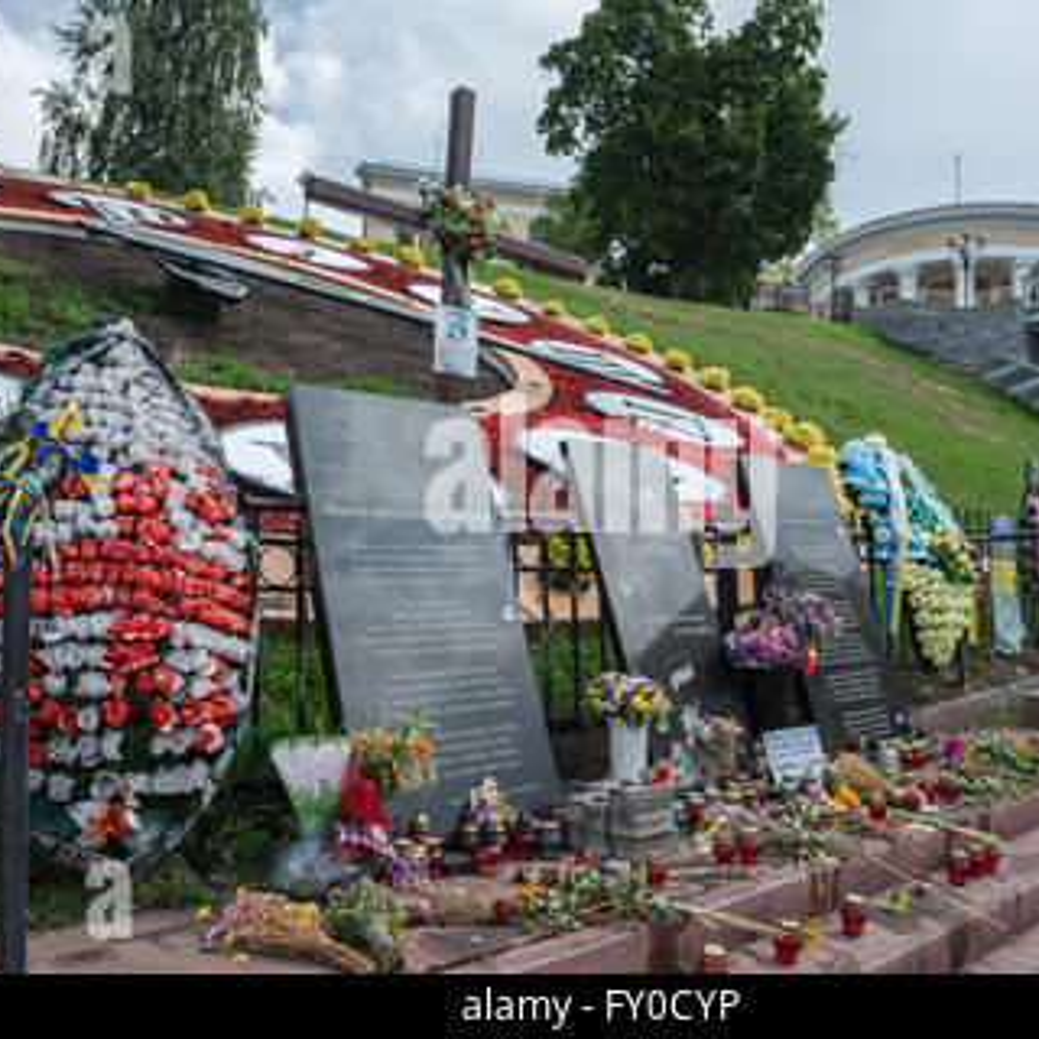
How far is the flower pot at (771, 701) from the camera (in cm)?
490.2
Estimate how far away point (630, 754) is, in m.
3.93
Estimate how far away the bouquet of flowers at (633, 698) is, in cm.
388.1
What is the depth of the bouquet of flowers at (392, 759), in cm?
302.1
